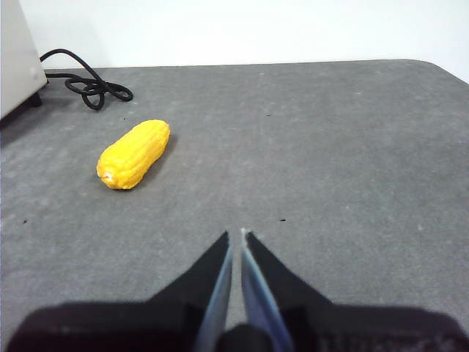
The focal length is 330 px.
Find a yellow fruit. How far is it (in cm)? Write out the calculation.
Pixel: (126, 160)
Endpoints: (120, 137), (149, 166)
Span in pixels = sqrt((149 - 120)^2 + (166 - 137)^2) = 41 px
True span ≈ 4.6 cm
Distance from the camera = focal length * true span / span in pixels = 330 * 4.6 / 41 = 37.0 cm
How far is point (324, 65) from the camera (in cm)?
72.2
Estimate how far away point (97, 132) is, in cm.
47.3
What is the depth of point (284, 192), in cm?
34.8
